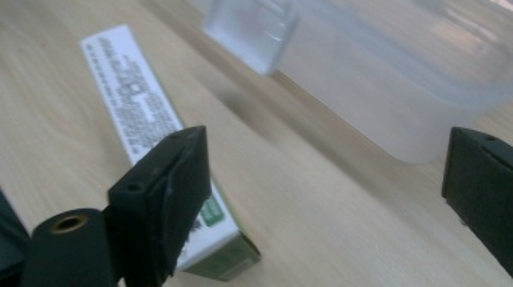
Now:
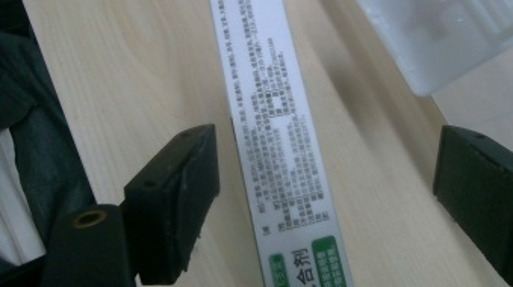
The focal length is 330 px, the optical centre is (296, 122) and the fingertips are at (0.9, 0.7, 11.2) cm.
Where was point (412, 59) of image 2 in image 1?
[254, 54]
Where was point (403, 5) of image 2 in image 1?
[235, 22]
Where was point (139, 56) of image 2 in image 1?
[63, 131]
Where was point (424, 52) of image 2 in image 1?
[257, 45]
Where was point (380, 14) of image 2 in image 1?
[223, 33]
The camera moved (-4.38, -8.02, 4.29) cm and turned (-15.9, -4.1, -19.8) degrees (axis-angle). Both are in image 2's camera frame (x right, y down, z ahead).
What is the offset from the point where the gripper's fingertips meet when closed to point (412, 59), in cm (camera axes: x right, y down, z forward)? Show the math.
In image 1: (254, 54)
Lens distortion: small
With the camera's turn undone = (254, 54) rotated by (15.9, 4.1, 19.8) degrees = (319, -55)
Parallax in y = -55 - 59 = -114 px
Pixels from centre = -55 - 122 = -177 px
Depth = (focal length * move down - pixels from centre * move ahead) / parallax = (330 * (-8.02) - (-177) * 4.29) / (-114) = (-2646.6 - (-759.33)) / (-114) = -1887.27 / (-114) = 16.6 cm
Right of the camera = (x - centre x) * depth / focal length = (412 - 296) * 16.6 / 330 = 5.8 cm
Down from the camera = (y - centre y) * depth / focal length = (59 - 122) * 16.6 / 330 = -3.2 cm
From the fingertips = (right, down, depth) - fingertips = (5.8, -3.2, 16.6) - (0.9, 0.7, 11.2) = (4.9, -3.9, 5.4) cm
Would closing now pinch that exact spot? no
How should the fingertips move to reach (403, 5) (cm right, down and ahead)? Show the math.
In image 1: (235, 22)
Lens distortion: small
With the camera's turn undone = (235, 22) rotated by (15.9, 4.1, 19.8) degrees = (311, -101)
Parallax in y = -101 - 5 = -106 px
Pixels from centre = -101 - 122 = -223 px
Depth = (focal length * move down - pixels from centre * move ahead) / parallax = (330 * (-8.02) - (-223) * 4.29) / (-106) = (-2646.6 - (-956.67)) / (-106) = -1689.93 / (-106) = 15.9 cm
Right of the camera = (x - centre x) * depth / focal length = (403 - 296) * 15.9 / 330 = 5.2 cm
Down from the camera = (y - centre y) * depth / focal length = (5 - 122) * 15.9 / 330 = -5.6 cm
From the fingertips = (right, down, depth) - fingertips = (5.2, -5.6, 15.9) - (0.9, 0.7, 11.2) = (4.3, -6.3, 4.7) cm
Would closing now pinch that exact spot? no
